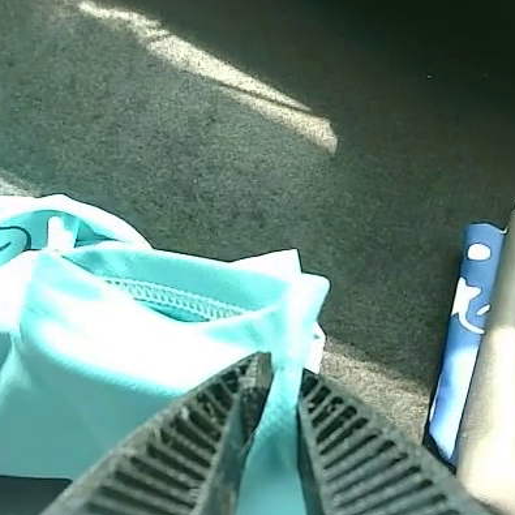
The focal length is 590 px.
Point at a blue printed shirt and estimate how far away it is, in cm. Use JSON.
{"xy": [475, 346], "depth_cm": 29.7}
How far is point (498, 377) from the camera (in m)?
0.277
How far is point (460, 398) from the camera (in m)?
0.288
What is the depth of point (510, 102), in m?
0.386
